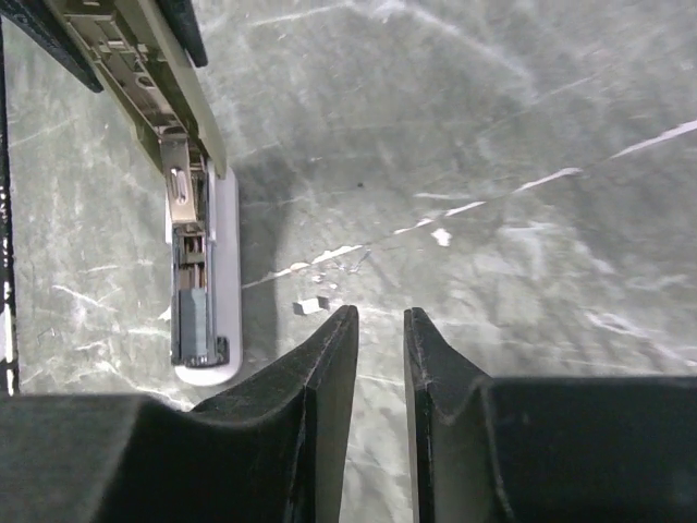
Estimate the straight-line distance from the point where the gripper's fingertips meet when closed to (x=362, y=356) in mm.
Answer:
63

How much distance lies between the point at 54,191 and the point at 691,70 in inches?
13.40

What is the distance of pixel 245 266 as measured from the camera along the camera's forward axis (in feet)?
0.79

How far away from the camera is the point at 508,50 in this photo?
203 mm

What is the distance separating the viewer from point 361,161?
0.734 ft

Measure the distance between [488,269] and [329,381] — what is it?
0.11m

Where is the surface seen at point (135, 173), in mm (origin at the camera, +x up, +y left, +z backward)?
(50, 119, -280)

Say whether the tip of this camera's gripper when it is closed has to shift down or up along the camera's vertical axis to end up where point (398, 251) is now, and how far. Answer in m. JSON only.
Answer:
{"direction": "up", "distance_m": 0.023}

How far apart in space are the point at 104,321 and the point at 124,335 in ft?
0.06

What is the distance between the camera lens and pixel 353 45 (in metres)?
0.24

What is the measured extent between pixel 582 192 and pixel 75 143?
0.29 metres

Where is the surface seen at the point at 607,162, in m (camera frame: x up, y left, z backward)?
(0.040, -0.104, -0.179)

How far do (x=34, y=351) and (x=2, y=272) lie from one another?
0.06m

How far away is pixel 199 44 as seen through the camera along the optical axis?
17.4 centimetres

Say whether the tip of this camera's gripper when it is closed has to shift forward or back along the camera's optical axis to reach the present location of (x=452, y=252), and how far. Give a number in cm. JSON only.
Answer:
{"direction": "forward", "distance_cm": 5.0}

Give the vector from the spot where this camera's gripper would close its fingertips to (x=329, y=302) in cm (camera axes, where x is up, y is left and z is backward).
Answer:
(-0.1, 1.8, -6.9)

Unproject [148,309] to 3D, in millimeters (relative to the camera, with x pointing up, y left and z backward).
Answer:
(-25, 104, -259)

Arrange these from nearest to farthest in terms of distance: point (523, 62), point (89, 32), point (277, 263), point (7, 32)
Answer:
point (89, 32) → point (523, 62) → point (277, 263) → point (7, 32)

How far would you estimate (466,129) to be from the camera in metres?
0.20

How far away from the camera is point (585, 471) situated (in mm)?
29

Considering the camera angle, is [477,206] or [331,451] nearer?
[331,451]

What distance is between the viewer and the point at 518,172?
193 millimetres

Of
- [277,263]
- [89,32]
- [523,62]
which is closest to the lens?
[89,32]

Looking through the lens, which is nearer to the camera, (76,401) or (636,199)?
(76,401)

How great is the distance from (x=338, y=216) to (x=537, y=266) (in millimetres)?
93

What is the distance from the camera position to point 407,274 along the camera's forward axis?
0.673ft

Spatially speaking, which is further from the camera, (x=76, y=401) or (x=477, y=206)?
(x=477, y=206)
